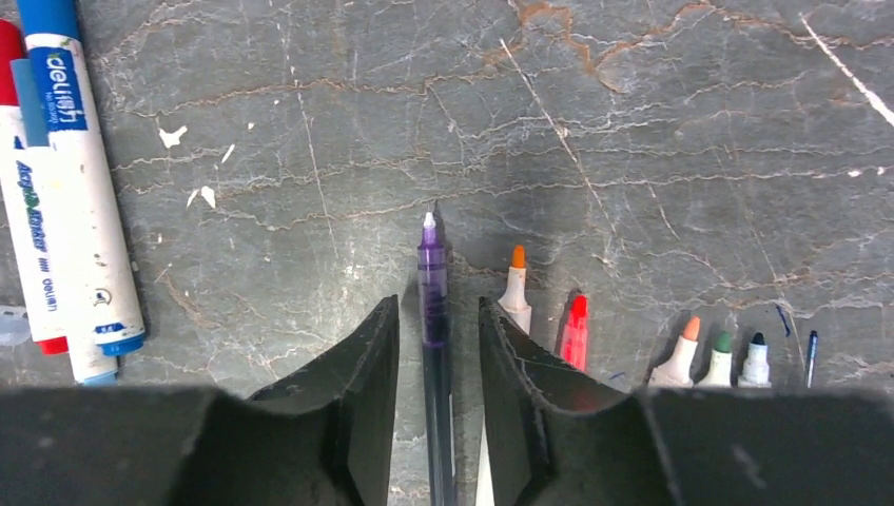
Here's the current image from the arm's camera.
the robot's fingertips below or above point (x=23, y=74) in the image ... below
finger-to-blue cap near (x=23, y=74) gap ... 6.5 in
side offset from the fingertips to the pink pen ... right by 1.8 in
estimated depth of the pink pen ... 5.8 in
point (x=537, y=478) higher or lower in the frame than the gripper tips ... lower
